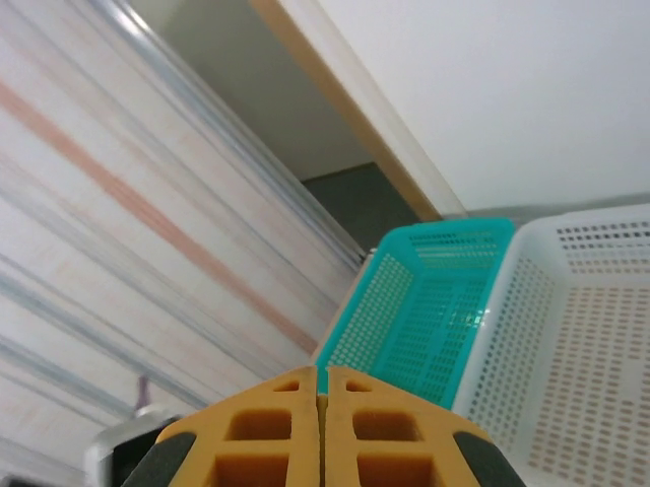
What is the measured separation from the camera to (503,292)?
52.6 cm

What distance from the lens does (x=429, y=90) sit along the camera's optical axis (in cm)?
62.1

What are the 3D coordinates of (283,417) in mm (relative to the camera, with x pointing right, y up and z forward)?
(-7, -32, 72)

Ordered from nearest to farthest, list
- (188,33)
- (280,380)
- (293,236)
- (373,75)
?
1. (280,380)
2. (373,75)
3. (293,236)
4. (188,33)

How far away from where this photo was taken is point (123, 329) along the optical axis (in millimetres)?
708

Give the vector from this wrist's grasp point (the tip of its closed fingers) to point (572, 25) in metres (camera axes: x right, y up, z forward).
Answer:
(0.283, 0.278, 0.356)

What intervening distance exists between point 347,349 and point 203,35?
3037 millimetres

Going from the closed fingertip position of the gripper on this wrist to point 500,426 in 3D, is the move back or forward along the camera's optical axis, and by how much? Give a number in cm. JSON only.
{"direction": "forward", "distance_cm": 37.7}

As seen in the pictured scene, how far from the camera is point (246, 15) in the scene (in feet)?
8.730

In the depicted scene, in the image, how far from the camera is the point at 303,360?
3.070ft

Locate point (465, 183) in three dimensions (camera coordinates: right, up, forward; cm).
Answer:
(26.7, 10.8, 74.4)

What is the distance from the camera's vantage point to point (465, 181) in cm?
73.9

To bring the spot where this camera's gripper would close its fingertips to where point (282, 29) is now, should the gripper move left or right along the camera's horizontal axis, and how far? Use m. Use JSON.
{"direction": "left", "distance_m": 0.067}

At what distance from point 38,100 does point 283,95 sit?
8.666 feet

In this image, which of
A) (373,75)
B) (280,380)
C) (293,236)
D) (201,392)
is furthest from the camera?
(293,236)

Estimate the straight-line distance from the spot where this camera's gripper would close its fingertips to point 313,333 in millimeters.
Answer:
883

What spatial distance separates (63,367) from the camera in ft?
2.138

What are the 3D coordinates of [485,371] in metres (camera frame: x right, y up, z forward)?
(0.198, -0.159, 0.483)

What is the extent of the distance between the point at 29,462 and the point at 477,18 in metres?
0.911

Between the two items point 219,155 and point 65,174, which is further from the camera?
point 219,155

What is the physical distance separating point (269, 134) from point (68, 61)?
3055 millimetres

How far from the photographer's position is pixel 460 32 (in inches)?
20.57

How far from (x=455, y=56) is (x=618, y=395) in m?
0.468

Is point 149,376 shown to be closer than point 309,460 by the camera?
No

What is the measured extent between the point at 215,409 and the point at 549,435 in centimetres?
52.6

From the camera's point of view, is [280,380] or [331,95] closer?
[280,380]

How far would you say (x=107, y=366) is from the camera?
690 mm
